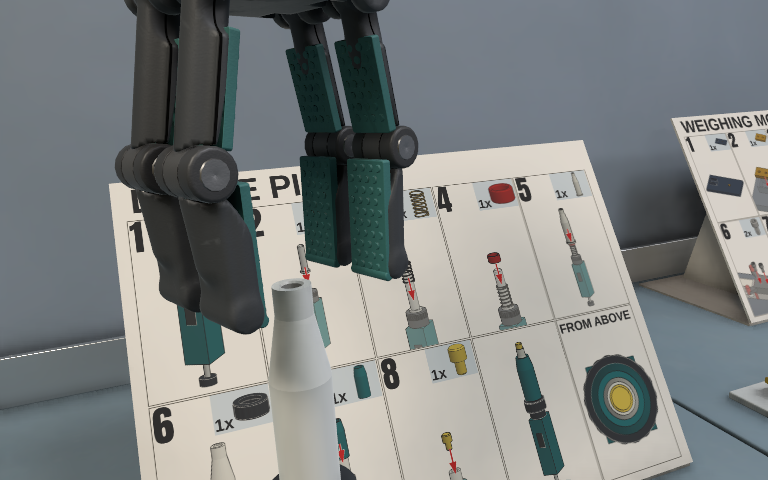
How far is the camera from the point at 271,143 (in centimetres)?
69.6

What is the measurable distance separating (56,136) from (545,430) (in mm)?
575

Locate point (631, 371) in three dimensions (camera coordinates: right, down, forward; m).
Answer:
(0.212, 0.113, 0.484)

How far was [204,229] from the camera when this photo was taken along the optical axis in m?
0.163

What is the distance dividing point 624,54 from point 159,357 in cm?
78.2

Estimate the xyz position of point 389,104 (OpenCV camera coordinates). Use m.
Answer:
(0.002, -0.049, 0.203)

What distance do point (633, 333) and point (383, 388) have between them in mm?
234

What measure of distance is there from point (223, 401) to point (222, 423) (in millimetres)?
14

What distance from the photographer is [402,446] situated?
0.412 metres

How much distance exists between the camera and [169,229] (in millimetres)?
184

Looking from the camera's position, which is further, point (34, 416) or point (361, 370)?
point (34, 416)

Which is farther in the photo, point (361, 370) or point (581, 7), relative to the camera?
point (581, 7)

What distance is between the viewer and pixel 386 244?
0.695 ft

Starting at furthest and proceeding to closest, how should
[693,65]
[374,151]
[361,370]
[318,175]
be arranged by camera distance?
[693,65] > [361,370] > [318,175] > [374,151]

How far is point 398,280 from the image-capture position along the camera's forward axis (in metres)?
0.450

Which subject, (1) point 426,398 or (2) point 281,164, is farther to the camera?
(2) point 281,164

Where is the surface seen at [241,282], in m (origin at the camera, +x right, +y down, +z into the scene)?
(-0.042, 0.013, 0.168)

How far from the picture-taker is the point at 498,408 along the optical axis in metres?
0.441

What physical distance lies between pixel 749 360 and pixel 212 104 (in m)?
0.703

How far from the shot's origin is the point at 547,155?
53.0 centimetres

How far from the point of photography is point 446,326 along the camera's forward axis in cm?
45.0

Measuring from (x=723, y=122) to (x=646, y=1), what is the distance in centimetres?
21.4

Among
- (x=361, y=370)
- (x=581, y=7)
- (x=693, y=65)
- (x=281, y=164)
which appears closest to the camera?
(x=361, y=370)
